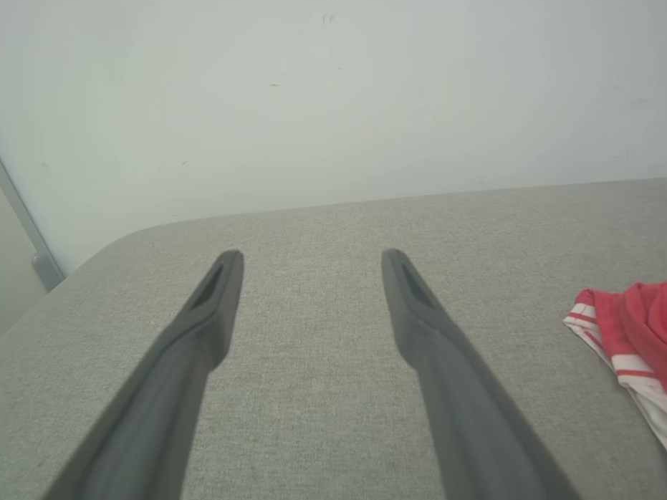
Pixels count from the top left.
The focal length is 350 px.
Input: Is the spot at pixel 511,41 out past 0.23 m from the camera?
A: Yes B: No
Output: A
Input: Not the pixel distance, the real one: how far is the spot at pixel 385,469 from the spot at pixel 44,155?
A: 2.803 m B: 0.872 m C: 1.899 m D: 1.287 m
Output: B
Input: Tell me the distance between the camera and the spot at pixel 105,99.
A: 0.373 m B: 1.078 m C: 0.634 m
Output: C
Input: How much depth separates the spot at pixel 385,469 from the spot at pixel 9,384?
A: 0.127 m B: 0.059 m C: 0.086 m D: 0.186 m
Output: C
